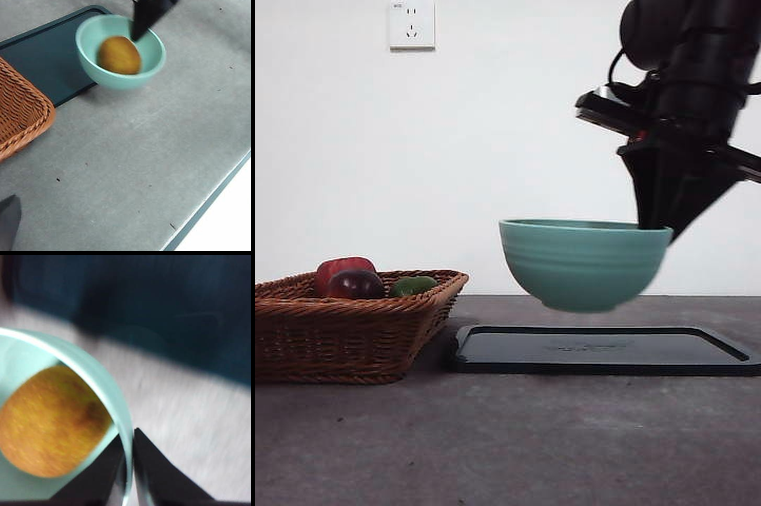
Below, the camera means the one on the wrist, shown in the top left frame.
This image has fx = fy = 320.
Is the gripper pointing at the golden oval fruit @ column 119, row 54 tightly enough, meaning within 1.5 cm?
A. No
B. Yes
Answer:
A. No
Moving forward 50 cm along where it's aimed, does the hand stay short of the golden oval fruit @ column 119, row 54?
A. Yes
B. No
Answer:
B. No
